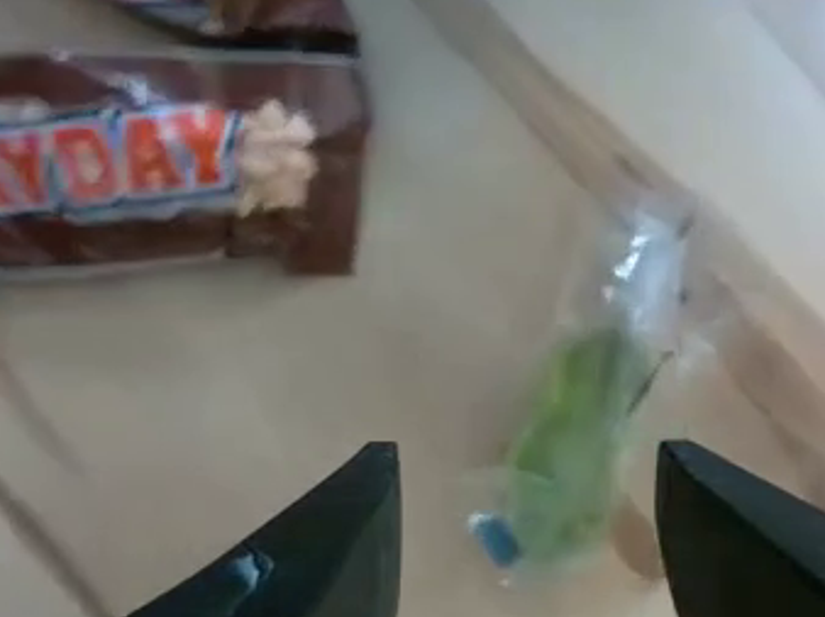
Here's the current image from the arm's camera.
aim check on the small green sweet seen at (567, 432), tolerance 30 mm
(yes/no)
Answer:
yes
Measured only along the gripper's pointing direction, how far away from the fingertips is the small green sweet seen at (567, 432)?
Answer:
40 mm
